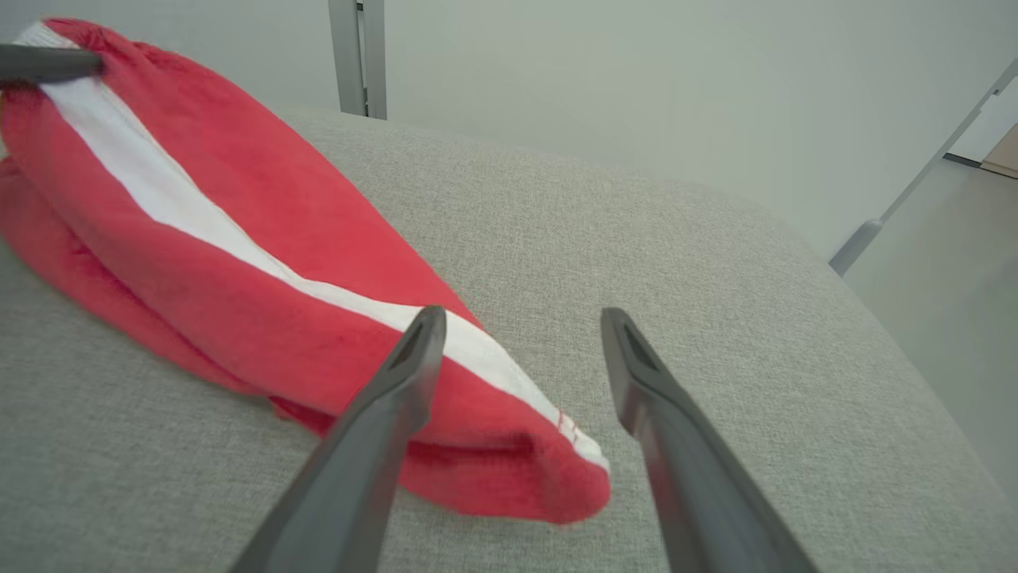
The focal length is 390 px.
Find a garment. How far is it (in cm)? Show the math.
Pixel: (239, 208)
Edges: (230, 389), (357, 190)
Span in the image = sqrt((357 - 230)^2 + (389 - 190)^2) = 236 px
Actual span ≈ 11.4 cm
Distance from the camera = focal length * actual span / span in the image = 390 * 11.4 / 236 = 18.8 cm
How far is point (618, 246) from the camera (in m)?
0.268
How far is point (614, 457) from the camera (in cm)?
16.0
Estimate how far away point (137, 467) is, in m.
0.126
